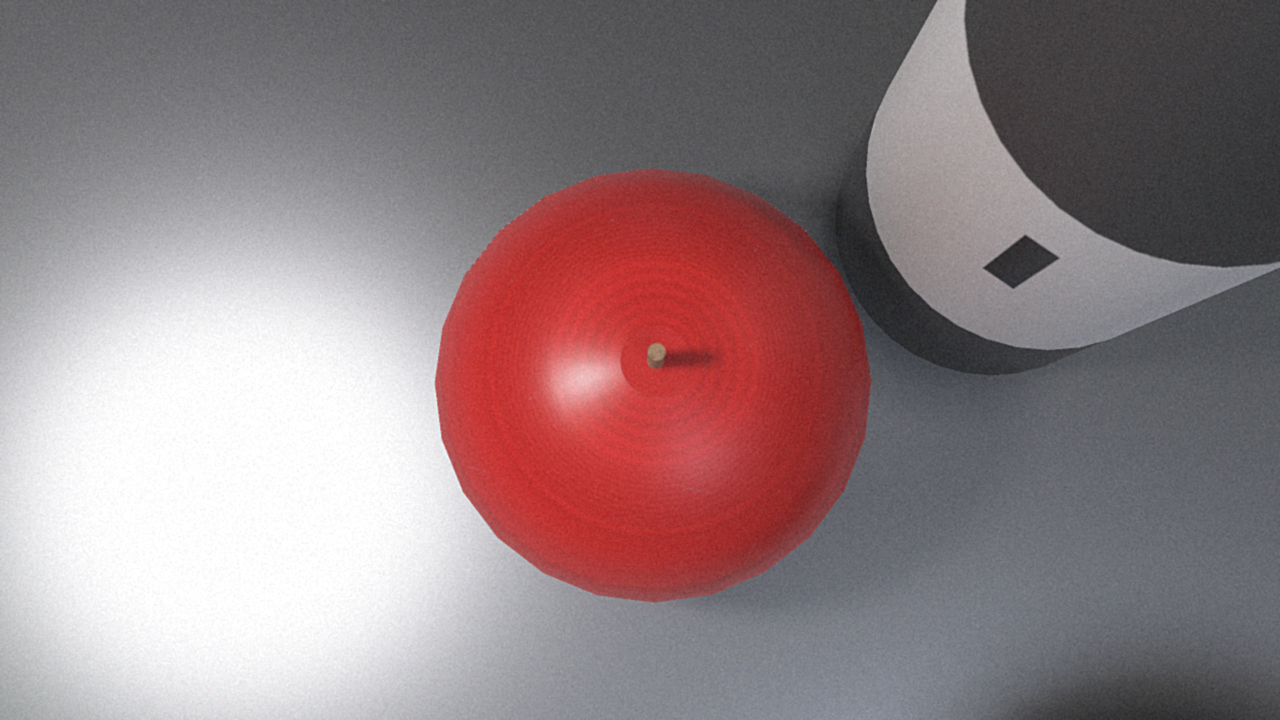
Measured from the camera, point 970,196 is 19.7 centimeters away.
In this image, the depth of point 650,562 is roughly 23.0 centimeters.
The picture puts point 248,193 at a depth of 29.3 centimeters.
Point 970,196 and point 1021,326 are 4.2 centimeters apart.
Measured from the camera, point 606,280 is 22.4 centimeters away.
